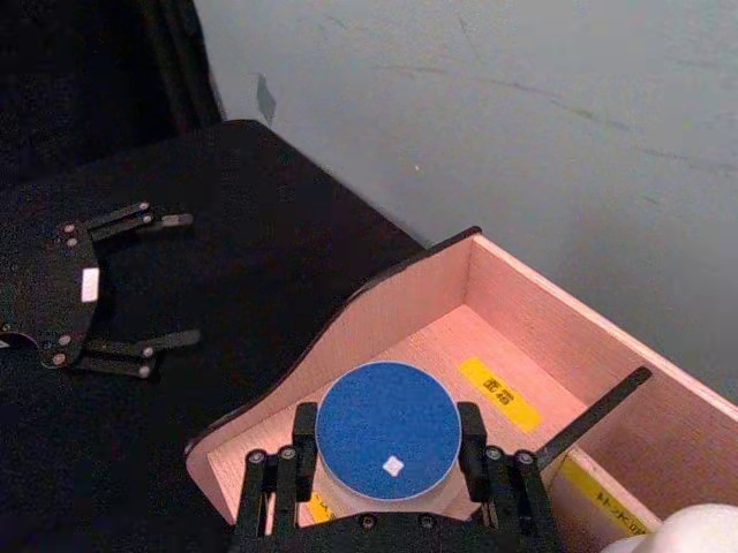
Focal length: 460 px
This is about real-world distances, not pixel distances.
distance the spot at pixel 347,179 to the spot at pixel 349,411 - 44.1cm
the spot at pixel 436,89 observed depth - 36.1cm
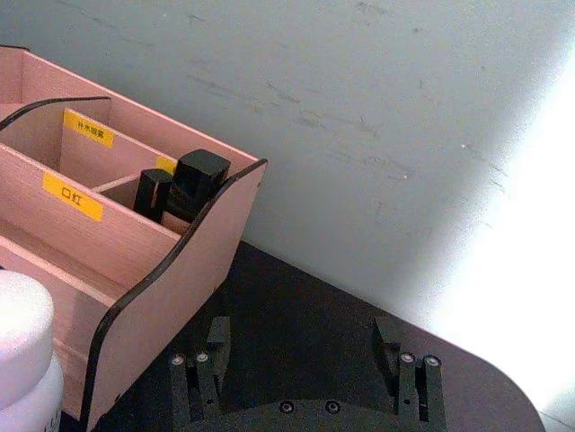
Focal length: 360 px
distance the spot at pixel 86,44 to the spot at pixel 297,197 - 32.0cm
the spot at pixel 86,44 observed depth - 43.1cm
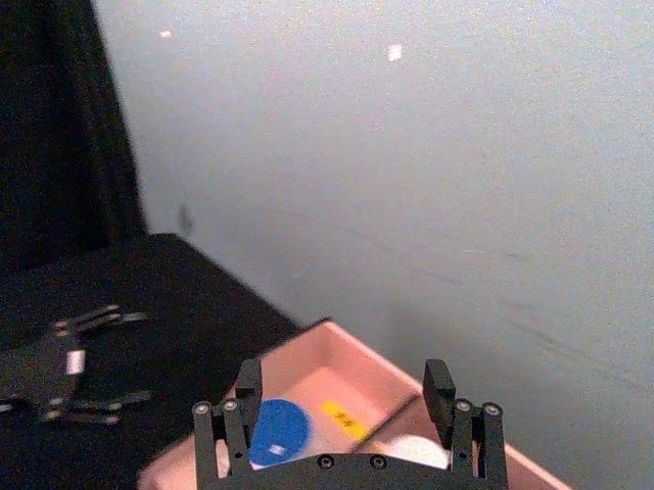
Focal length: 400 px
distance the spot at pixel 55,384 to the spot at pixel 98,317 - 6.8cm
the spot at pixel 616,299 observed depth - 27.3cm
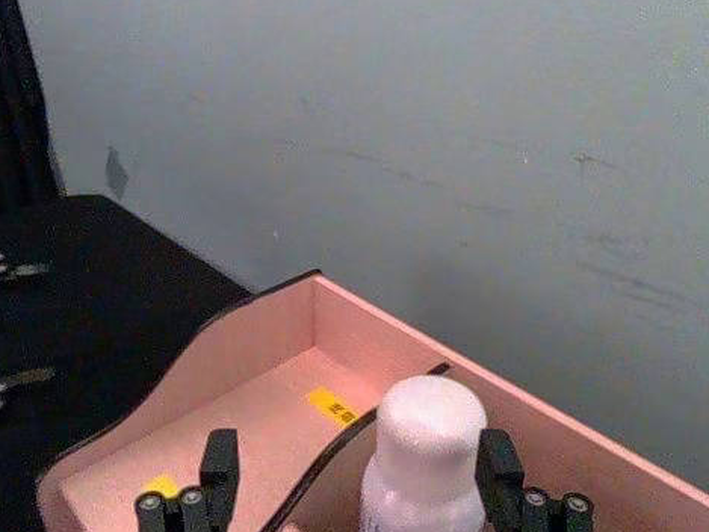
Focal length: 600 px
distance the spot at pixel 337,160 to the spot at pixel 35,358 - 31.7cm
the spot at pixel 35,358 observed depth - 50.9cm
